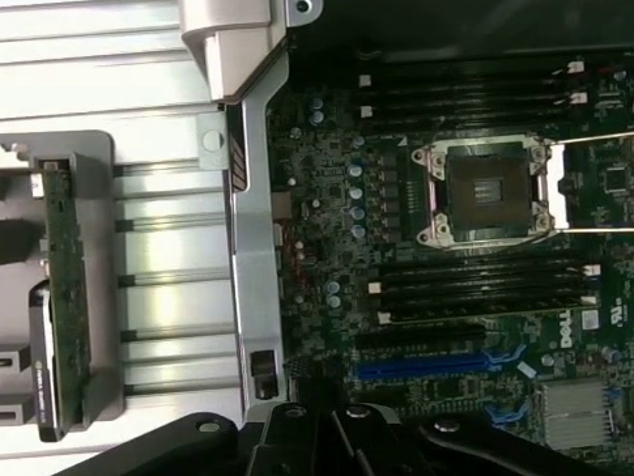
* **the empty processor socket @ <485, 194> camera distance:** 35.9cm
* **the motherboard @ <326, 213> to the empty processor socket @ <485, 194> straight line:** 11.0cm
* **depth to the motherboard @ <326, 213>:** 35.2cm
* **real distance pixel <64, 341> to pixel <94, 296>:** 6.7cm
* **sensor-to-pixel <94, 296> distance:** 35.7cm
